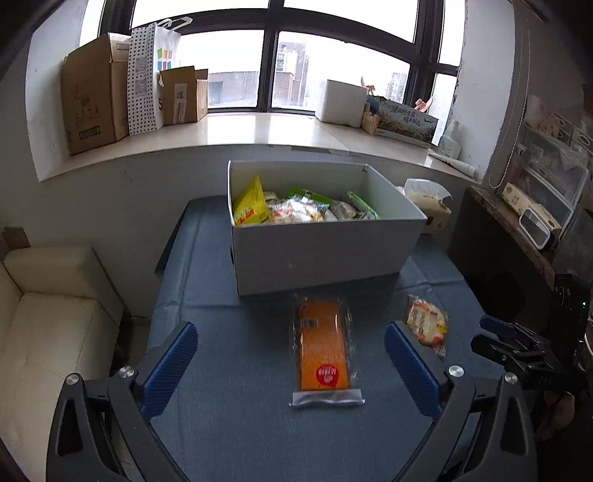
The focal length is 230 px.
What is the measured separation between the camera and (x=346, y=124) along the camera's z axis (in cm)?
75.6

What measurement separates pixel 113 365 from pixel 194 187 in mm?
801

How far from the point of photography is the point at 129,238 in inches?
20.79

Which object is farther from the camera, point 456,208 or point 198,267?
point 456,208

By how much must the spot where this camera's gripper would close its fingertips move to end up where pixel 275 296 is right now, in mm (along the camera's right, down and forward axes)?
(-23, 21, 188)

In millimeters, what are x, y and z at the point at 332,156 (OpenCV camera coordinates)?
(91, -230, 481)

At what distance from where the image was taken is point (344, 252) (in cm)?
30.2

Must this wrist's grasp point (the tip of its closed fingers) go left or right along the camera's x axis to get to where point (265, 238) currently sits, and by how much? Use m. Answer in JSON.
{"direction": "left", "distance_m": 0.030}

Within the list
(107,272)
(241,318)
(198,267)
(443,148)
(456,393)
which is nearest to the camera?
(456,393)

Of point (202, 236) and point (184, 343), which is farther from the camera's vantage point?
point (202, 236)

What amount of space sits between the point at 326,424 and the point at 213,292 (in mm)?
230

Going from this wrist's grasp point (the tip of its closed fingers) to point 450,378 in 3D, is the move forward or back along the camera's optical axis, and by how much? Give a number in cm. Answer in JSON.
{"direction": "back", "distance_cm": 7.1}

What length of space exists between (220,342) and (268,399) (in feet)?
0.301

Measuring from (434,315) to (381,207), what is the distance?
0.228m

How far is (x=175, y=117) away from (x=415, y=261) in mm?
824

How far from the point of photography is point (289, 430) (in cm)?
18.9

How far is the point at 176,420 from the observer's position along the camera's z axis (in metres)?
0.175

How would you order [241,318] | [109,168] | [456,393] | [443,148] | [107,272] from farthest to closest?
[443,148] → [107,272] → [109,168] → [241,318] → [456,393]

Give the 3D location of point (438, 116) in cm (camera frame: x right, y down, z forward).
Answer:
(67.4, -64.8, 74.4)

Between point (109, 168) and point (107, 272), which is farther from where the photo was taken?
point (107, 272)

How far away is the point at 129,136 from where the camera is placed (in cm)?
52.5

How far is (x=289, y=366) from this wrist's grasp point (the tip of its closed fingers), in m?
0.149

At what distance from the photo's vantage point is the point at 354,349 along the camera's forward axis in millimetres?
269

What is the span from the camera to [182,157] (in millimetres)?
421

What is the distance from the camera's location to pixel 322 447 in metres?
0.176

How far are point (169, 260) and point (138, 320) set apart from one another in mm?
689

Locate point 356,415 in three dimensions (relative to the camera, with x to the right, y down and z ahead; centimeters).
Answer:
(7.2, 17.9, 20.5)
